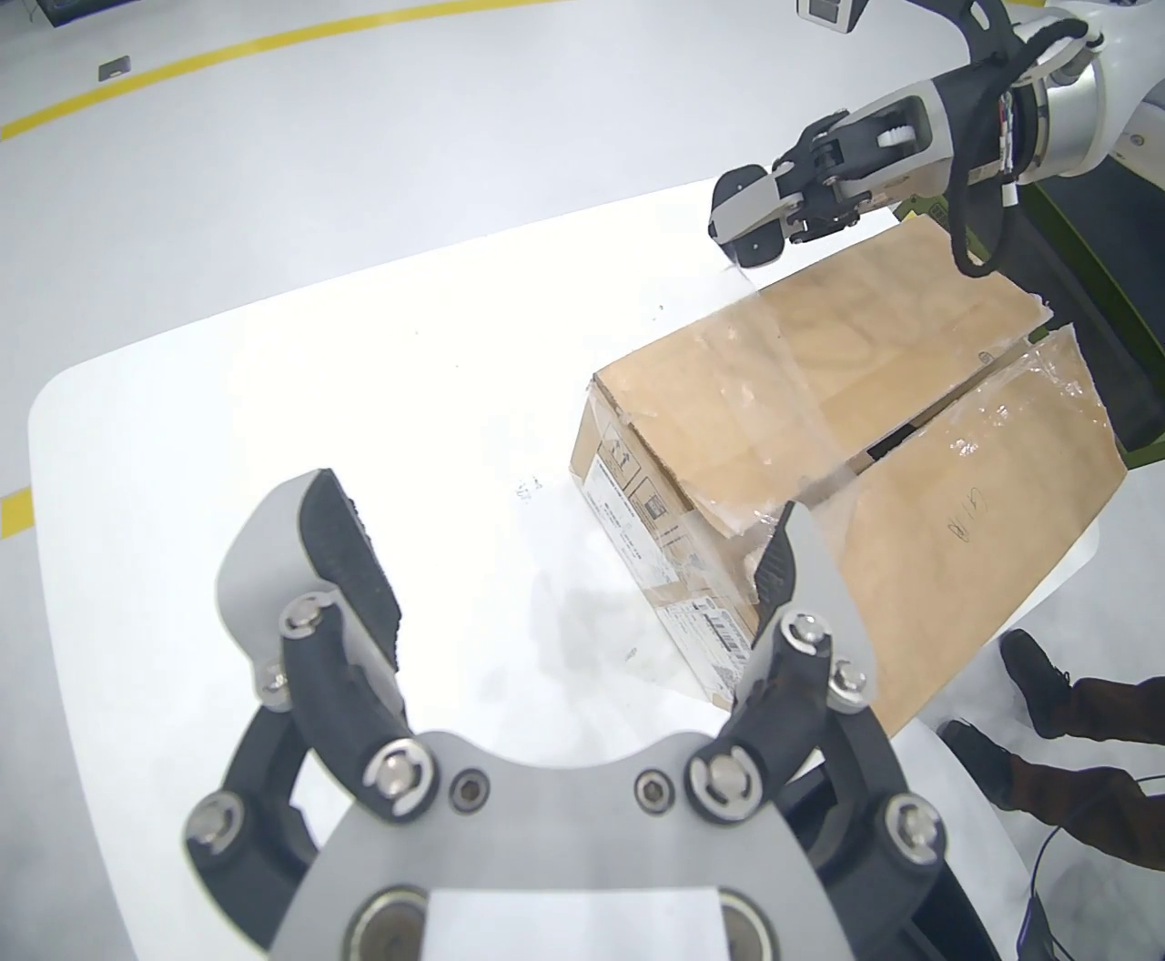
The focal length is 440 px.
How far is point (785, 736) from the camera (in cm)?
6.8
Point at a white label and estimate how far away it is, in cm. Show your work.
Pixel: (641, 539)
Edges: (587, 473), (662, 585)
Span in pixels = sqrt((662 - 587)**2 + (585 - 473)**2) = 135 px
Physical span ~ 10.0 cm
Depth = focal length * physical span / span in pixels = 440 * 10.0 / 135 = 32.6 cm
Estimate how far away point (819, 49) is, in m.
1.712
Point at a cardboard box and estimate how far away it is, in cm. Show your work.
Pixel: (783, 395)
Edges: (755, 294), (973, 653)
Span in pixels = sqrt((973 - 755)**2 + (653 - 294)**2) = 420 px
Physical span ~ 23.8 cm
Depth = focal length * physical span / span in pixels = 440 * 23.8 / 420 = 24.9 cm
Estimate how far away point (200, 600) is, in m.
0.337
